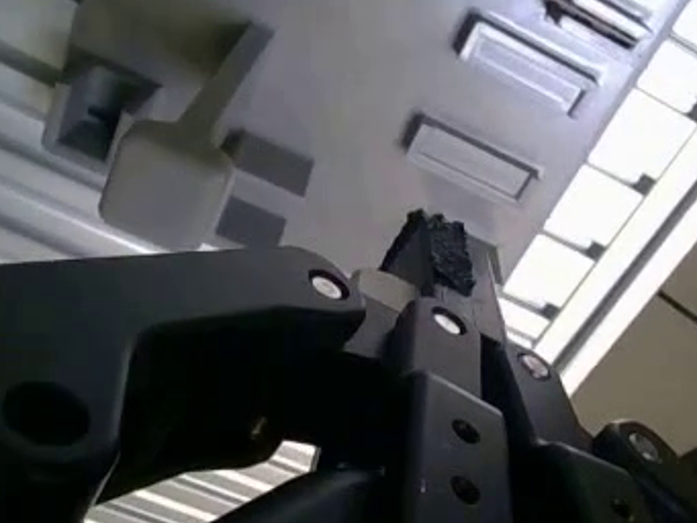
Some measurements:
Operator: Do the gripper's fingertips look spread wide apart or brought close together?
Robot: Close together
Operator: What's the z-distance of the grey tray at pixel (x=375, y=37) from the camera in mm? Format: JSON
Robot: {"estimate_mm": 333}
Operator: How far is point (x=246, y=3) from the grey tray at pixel (x=375, y=37) in mm? Format: JSON
Robot: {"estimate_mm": 53}
Operator: Which sits closer to the camera, point (x=620, y=452) or point (x=246, y=3), in this frame? Format: JSON
Robot: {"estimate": "point (x=620, y=452)"}
Operator: What's the depth of point (x=180, y=305) in this frame in mm? Format: JSON
Robot: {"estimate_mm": 92}
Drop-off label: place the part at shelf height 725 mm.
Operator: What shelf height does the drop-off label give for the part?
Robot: 725 mm
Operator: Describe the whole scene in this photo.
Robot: A black mechanical gripper with silver-coloured pivots reaches up from the bottom of the view, with rough black material at its tip. Behind it is a grey surface with moulded recesses, including a paddle-like shape and some rectangular slots. Bright white openings in a grid run along the right side, and pale ridged strips appear on the left.
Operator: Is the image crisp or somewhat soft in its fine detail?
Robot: Somewhat soft
